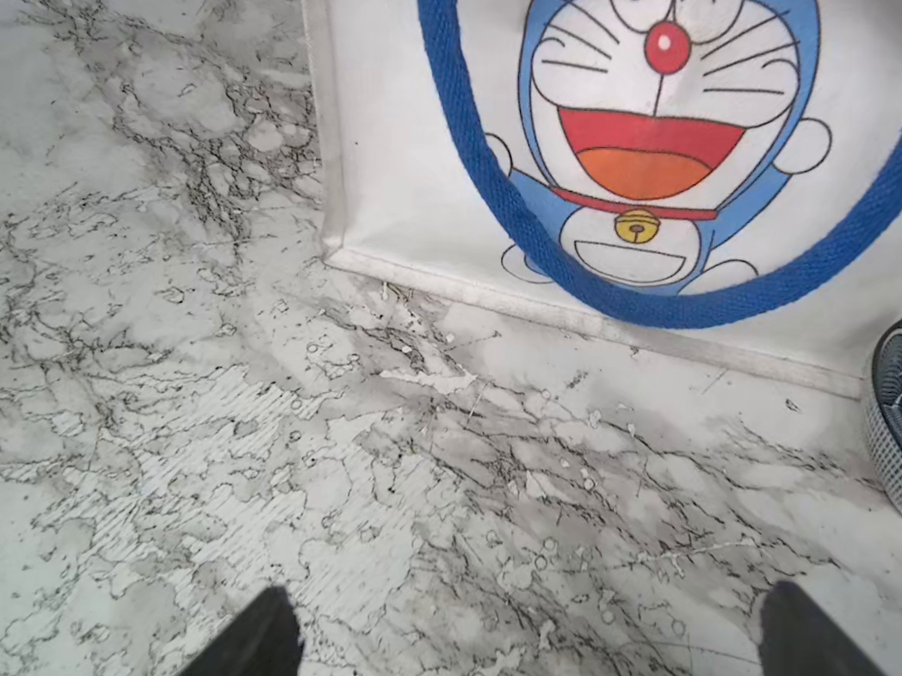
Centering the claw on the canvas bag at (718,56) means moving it three inches to the right and three inches up.
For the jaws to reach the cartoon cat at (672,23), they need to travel two inches to the right, three inches up and six inches forward.
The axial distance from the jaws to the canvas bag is six inches.
